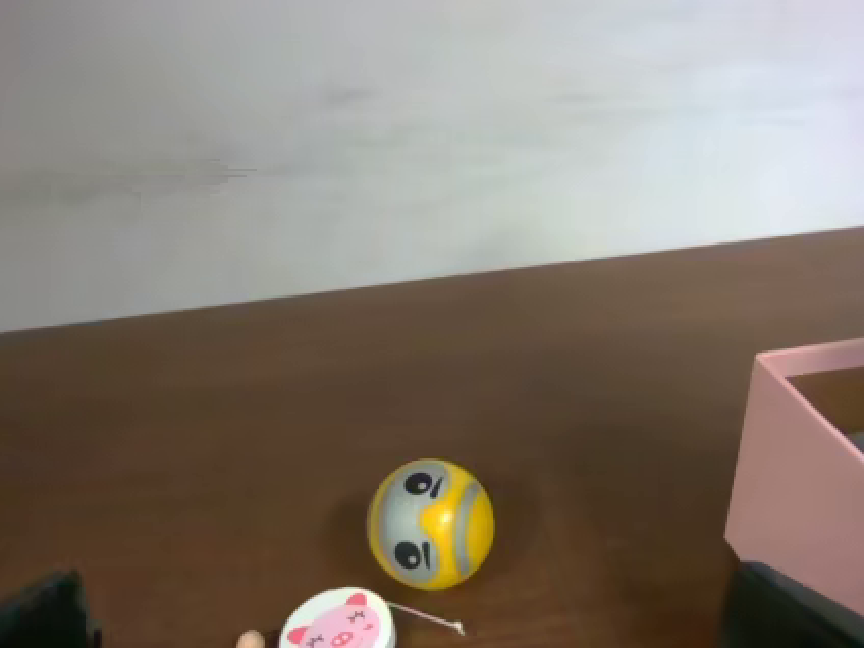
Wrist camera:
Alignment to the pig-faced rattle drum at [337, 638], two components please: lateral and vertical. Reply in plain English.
It needs 33 millimeters left and 154 millimeters down.

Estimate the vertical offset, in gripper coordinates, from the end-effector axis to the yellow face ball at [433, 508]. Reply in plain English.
For the arm to point straight at the yellow face ball at [433, 508], its up/down shift in the gripper's frame is 105 millimeters down.

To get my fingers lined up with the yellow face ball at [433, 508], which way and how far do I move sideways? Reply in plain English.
Roughly 8 millimeters right for the yellow face ball at [433, 508].

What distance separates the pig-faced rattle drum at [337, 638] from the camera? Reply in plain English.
Depth: 281 millimeters.

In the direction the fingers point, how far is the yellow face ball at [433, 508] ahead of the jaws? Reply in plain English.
About 156 millimeters.

